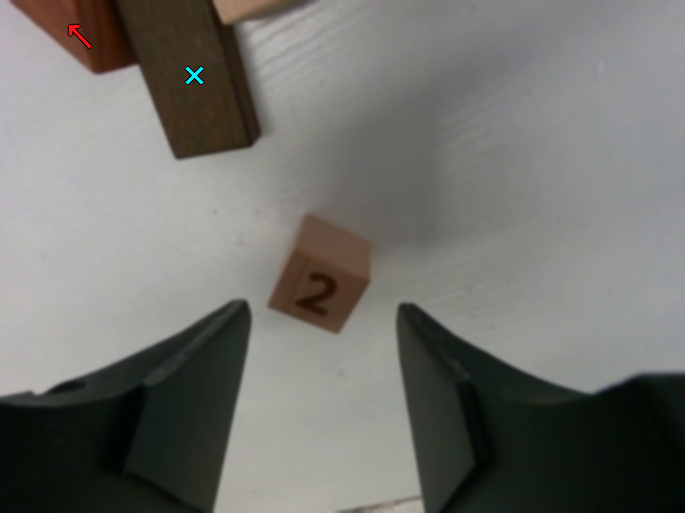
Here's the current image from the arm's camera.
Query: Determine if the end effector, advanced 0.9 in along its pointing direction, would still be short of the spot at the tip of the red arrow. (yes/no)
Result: yes
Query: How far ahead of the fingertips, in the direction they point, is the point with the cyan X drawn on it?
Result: 1.9 in
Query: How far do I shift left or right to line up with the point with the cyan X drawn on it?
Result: 1.6 in to the left
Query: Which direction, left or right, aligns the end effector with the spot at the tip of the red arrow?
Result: left
